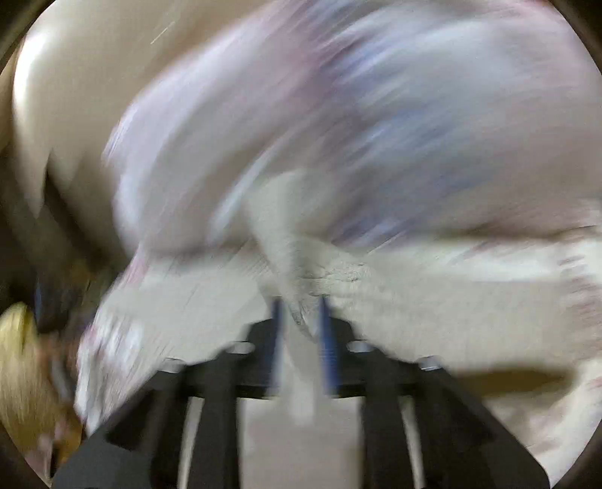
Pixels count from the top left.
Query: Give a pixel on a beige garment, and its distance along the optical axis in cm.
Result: x=320, y=278, 28.9 centimetres
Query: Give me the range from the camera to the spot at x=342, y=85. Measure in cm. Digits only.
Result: 21.8
